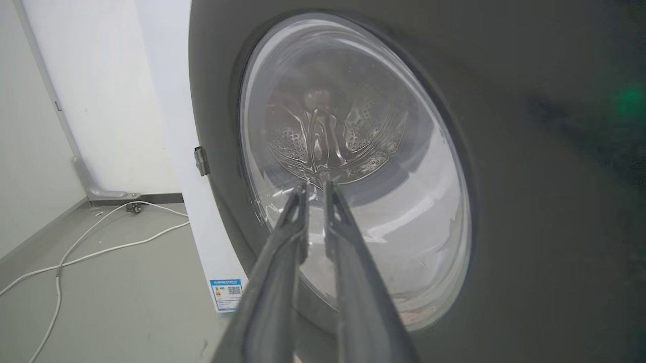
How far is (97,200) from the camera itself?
3.489 ft

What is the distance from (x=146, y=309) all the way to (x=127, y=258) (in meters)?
0.27

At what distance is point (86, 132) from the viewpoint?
3.125 feet

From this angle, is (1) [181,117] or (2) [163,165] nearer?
(1) [181,117]

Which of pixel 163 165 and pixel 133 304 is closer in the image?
pixel 133 304

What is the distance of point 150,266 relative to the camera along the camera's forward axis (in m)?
0.79

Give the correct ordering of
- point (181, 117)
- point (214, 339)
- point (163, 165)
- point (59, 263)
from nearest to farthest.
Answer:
point (181, 117)
point (214, 339)
point (59, 263)
point (163, 165)

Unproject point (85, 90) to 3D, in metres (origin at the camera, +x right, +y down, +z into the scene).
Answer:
(-0.871, -0.311, 0.885)

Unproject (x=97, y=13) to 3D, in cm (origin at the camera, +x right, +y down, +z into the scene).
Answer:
(-74.2, -53.5, 78.3)

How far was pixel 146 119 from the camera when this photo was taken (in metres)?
0.95

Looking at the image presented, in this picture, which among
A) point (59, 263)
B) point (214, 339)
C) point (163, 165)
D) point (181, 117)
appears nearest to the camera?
point (181, 117)

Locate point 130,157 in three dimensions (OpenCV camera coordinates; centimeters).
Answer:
(-78.8, -7.0, 101.3)

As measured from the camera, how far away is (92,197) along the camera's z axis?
41.15 inches

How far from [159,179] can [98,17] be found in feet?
2.02

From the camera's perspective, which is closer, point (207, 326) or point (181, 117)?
point (181, 117)

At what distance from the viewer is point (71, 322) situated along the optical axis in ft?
2.01

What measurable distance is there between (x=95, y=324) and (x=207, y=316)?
0.951 ft

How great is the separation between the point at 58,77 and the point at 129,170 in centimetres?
41.1

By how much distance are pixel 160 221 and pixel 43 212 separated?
1.252ft

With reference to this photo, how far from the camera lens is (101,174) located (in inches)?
40.70

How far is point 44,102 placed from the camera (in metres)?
0.84

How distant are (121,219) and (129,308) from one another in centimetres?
51.2

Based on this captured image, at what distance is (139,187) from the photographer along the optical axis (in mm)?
1077
